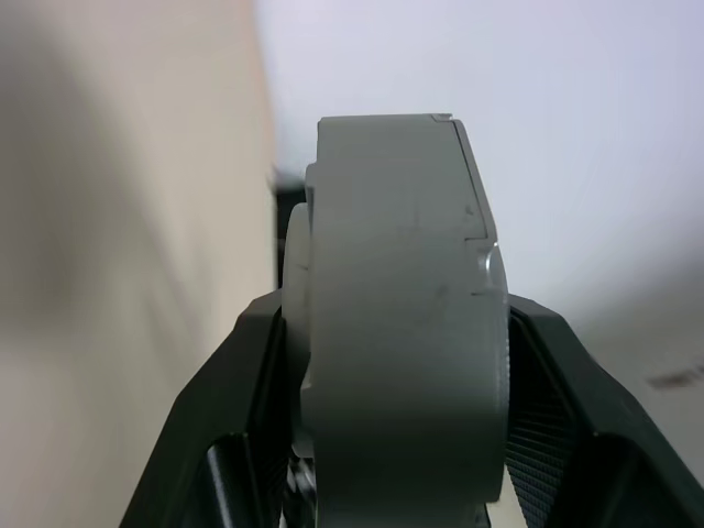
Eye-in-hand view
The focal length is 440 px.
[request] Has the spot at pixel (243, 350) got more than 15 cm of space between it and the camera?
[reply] no
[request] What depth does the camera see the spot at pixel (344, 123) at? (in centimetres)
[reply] 9.4 cm
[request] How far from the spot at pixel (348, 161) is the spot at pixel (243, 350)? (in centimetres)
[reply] 4.2 cm
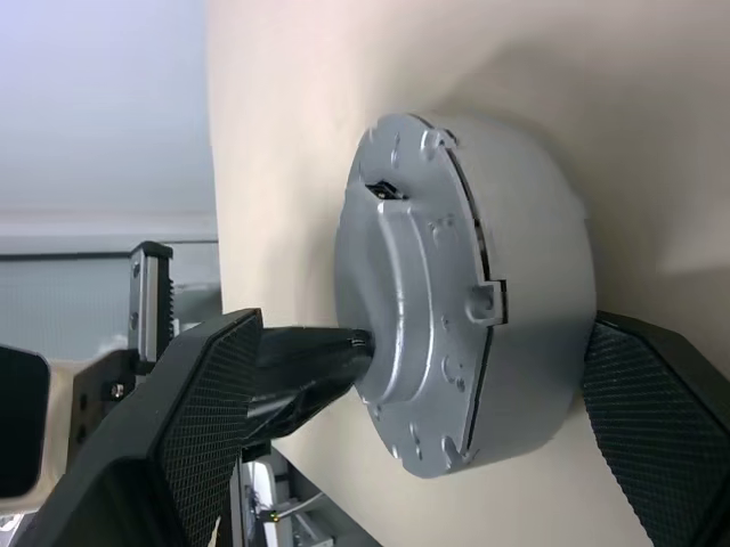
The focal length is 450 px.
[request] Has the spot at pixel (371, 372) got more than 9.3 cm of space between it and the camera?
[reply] yes
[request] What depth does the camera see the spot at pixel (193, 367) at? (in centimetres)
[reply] 6.9 cm
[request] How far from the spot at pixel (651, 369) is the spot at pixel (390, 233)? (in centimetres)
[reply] 5.5 cm
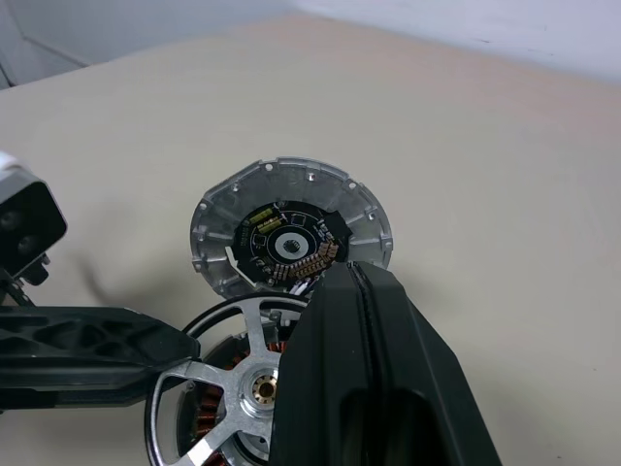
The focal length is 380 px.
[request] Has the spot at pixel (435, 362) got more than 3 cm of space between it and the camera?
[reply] yes
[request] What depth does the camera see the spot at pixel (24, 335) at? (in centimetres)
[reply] 11.6 cm
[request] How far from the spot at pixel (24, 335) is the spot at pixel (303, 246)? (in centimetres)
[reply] 10.5 cm
